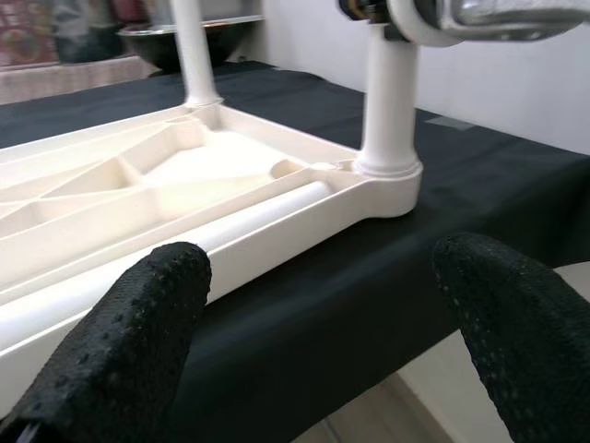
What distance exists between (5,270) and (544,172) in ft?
1.473

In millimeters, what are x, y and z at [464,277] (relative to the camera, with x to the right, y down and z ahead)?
(38, 13, 87)

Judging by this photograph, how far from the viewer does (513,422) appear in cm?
7.1

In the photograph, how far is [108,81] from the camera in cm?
113.8

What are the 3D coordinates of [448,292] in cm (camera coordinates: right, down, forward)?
(3.7, 1.8, 9.4)

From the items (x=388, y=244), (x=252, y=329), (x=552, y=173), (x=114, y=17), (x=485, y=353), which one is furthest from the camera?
(x=114, y=17)

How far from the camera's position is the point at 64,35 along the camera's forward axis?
1.052 metres

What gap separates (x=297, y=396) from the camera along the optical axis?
251mm

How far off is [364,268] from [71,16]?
1.203m

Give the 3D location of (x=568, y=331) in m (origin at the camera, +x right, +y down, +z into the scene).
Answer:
(0.044, 0.018, 0.061)

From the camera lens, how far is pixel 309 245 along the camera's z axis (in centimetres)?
26.7

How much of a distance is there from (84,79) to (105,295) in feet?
4.183

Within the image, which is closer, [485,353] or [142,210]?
[485,353]

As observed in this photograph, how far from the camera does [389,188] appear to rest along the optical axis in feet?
0.932

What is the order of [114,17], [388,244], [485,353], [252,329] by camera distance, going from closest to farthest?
[485,353] < [252,329] < [388,244] < [114,17]

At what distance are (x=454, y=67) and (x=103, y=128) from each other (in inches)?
17.68

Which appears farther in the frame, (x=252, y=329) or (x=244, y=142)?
(x=244, y=142)

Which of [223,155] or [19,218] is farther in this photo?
[223,155]

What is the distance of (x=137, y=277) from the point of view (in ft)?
0.244

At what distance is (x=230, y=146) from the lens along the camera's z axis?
44.1 cm

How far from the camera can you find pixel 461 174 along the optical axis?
358 millimetres

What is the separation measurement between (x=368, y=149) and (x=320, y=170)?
42mm

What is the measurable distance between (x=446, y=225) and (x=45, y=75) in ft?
4.000
